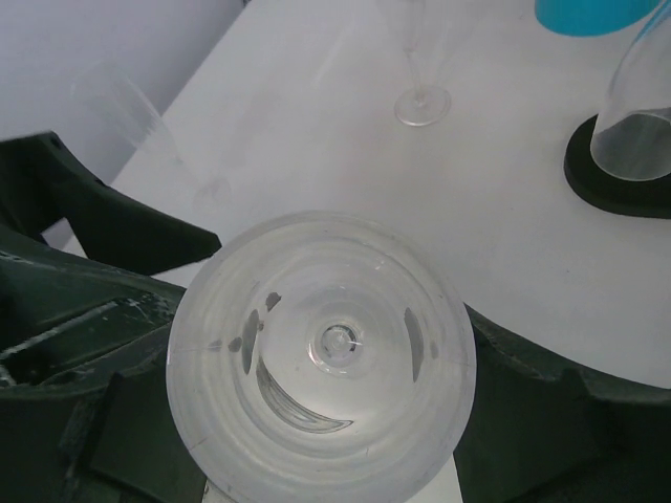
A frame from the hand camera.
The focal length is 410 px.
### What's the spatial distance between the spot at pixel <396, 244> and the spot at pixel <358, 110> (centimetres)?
50.4 centimetres.

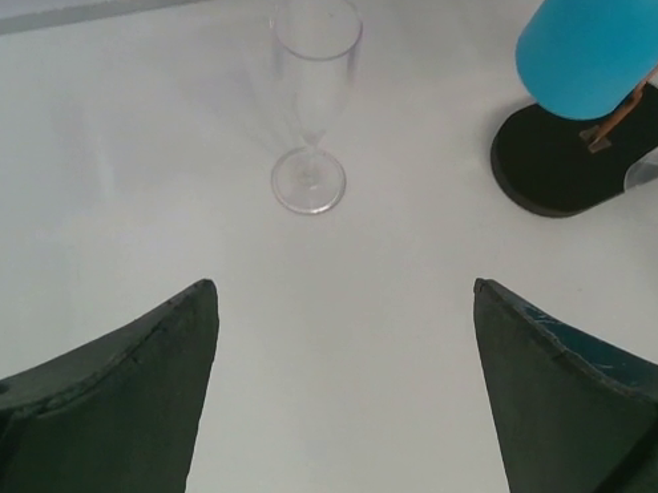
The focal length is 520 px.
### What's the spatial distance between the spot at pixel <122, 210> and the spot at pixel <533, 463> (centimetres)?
44.5 centimetres.

